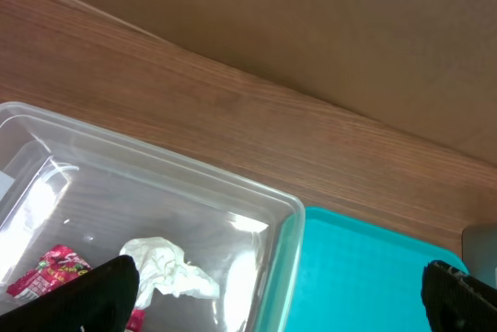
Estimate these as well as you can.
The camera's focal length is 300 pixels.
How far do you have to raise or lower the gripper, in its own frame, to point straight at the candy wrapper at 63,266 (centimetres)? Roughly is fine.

Down: 15 cm

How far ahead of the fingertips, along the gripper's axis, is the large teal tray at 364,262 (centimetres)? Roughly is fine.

~25 cm

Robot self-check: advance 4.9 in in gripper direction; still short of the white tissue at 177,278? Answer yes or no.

Yes

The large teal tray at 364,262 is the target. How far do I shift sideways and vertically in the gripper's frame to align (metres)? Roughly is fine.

Right: 0.12 m; down: 0.24 m

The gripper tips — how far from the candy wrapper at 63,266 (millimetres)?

~315 mm

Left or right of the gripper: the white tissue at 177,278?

Left

